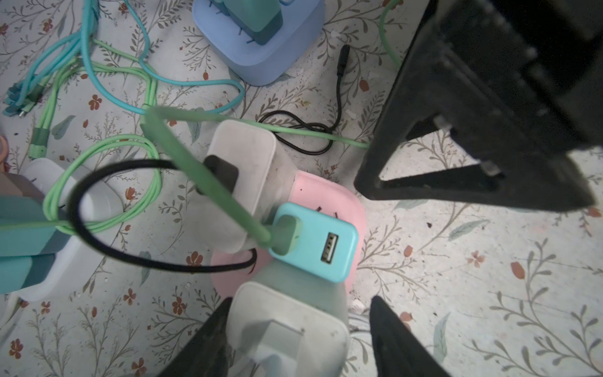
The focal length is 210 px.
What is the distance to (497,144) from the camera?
6.2 centimetres

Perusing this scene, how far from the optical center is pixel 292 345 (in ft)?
0.235

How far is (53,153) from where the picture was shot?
22.9 centimetres

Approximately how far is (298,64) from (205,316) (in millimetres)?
221

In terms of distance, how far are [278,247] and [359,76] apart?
0.161m

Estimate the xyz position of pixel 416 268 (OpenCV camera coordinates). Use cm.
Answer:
(8.4, 5.5, 15.6)

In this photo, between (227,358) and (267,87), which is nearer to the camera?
(227,358)

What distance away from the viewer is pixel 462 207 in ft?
0.515

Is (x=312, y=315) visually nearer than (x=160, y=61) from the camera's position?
Yes

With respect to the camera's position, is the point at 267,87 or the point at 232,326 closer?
the point at 232,326

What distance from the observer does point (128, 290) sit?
191 mm

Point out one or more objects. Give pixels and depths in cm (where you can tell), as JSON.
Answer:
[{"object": "blue socket", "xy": [261, 49], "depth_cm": 16.8}, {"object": "pink socket", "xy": [326, 192], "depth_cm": 14.5}, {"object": "white plug", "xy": [248, 163], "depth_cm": 9.6}, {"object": "teal plug", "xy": [313, 241], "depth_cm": 9.7}, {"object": "thin black cable", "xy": [310, 130]}]

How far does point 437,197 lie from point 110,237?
25.8cm

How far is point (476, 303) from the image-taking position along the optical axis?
0.483ft

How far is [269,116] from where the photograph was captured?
192mm

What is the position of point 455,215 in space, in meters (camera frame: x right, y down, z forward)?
(0.114, 0.019, 0.157)

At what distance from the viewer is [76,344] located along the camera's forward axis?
19.2cm
